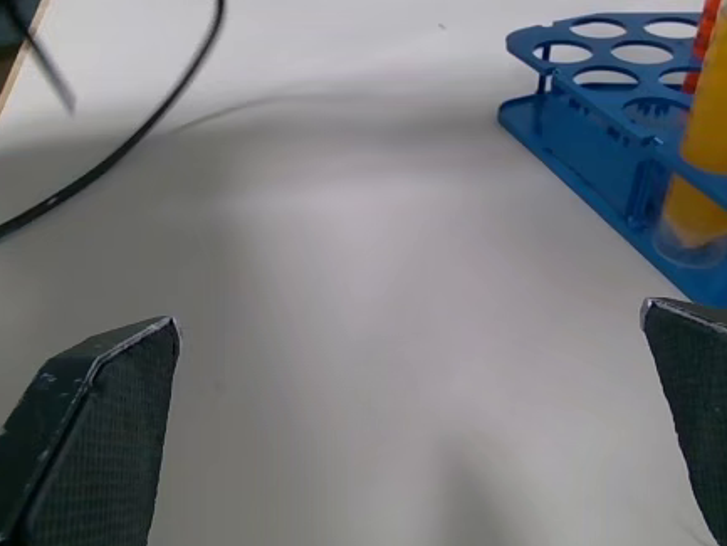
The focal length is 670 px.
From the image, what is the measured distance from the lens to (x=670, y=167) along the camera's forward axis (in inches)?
9.77

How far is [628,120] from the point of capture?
0.885 feet

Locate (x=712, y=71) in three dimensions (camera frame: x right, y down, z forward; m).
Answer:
(0.120, -0.069, 0.230)

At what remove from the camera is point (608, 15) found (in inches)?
13.87

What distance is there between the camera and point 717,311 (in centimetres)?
8.8

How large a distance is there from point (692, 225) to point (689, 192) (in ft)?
0.042

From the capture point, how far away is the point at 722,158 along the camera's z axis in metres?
0.239

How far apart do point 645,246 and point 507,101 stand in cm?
12.7

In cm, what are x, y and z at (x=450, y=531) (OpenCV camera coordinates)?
(2.4, 7.1, 17.8)

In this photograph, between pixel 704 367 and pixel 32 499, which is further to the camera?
pixel 704 367

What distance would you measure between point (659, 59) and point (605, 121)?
0.318ft

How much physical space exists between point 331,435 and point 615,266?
141mm

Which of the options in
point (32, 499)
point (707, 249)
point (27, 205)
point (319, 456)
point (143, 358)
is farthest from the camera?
point (27, 205)

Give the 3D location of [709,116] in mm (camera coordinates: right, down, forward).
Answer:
(121, -55, 235)

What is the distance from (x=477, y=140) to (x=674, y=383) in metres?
0.271

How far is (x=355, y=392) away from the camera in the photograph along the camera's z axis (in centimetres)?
21.8

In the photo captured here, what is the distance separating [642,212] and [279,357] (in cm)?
15.9

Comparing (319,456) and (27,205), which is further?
(27,205)

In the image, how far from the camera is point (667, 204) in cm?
25.9

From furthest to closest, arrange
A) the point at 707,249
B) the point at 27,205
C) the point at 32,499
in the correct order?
the point at 27,205 → the point at 707,249 → the point at 32,499

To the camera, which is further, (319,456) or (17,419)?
(319,456)

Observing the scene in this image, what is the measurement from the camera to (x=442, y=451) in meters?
0.199

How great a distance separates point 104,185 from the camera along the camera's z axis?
322 millimetres
